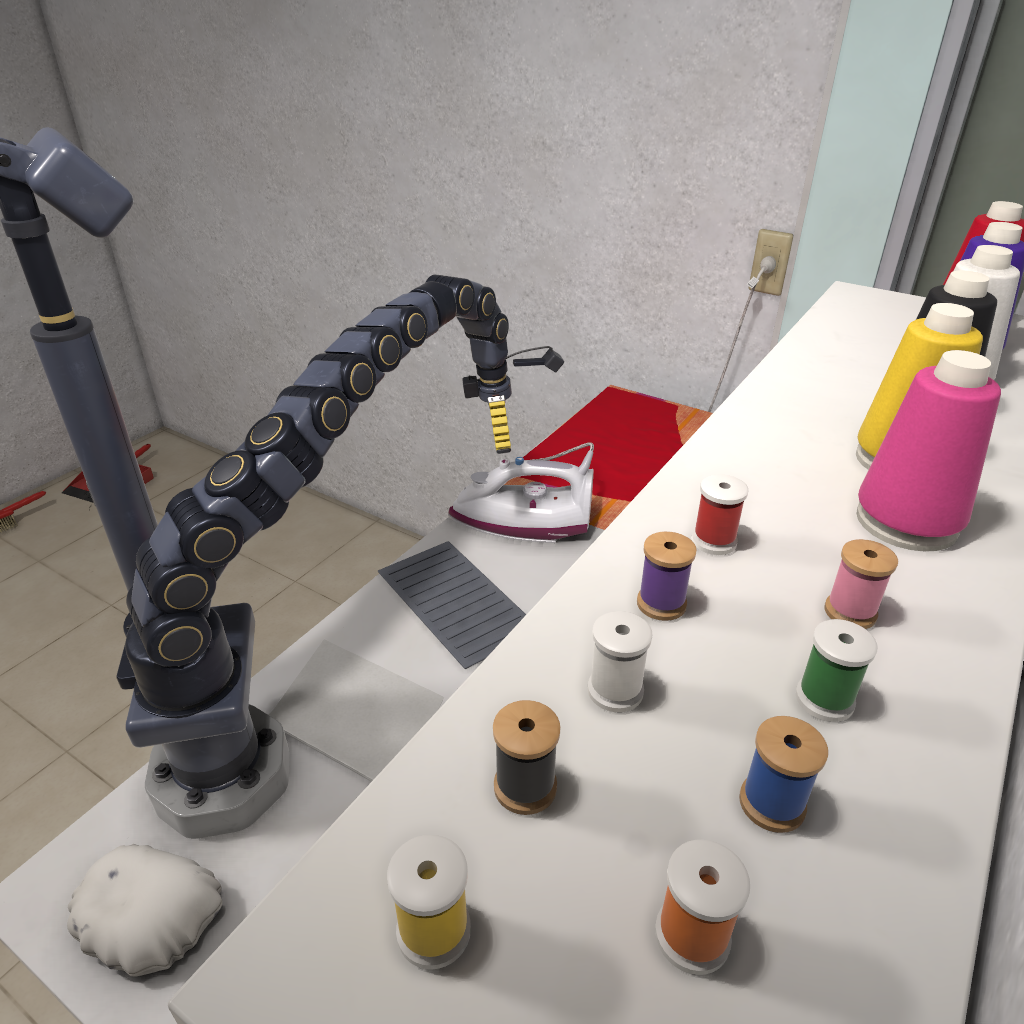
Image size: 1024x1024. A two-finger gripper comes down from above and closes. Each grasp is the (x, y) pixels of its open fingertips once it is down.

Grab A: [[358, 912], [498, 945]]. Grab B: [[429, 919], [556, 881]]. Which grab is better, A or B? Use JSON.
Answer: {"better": "A", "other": "finger_hits_object"}

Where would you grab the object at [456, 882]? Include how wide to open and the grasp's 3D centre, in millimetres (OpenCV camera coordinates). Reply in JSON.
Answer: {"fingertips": [[363, 929], [497, 903]], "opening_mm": 50, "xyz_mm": [-30, 149, 288]}

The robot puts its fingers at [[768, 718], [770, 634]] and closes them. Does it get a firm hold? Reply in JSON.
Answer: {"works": false, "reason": "slips"}

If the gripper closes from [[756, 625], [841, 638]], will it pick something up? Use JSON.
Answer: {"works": false, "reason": "misses"}

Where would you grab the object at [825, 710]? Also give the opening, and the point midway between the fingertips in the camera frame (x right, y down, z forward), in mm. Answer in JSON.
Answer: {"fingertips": [[778, 664], [884, 704]], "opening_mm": 50, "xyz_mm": [155, 84, 380]}

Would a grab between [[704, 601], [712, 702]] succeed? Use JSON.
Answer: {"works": false, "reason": "misses"}

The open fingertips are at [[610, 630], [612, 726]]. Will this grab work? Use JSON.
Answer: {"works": true}

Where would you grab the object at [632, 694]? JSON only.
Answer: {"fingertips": [[567, 668], [666, 683]]}

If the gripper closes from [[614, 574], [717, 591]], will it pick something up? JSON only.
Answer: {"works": true}

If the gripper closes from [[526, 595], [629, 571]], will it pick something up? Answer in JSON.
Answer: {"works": false, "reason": "finger_hits_object"}

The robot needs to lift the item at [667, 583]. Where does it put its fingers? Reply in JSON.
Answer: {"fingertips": [[619, 581], [709, 596]]}

